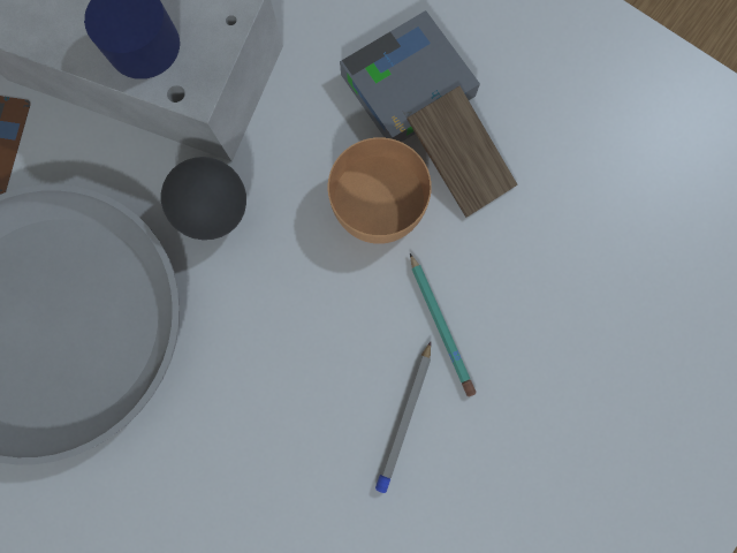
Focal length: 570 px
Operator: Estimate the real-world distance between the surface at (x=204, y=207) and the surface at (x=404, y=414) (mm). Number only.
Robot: 190
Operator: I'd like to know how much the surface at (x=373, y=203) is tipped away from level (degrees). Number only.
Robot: 0
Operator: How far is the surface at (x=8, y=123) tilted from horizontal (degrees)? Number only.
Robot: 0
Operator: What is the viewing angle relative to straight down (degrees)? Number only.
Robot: 10
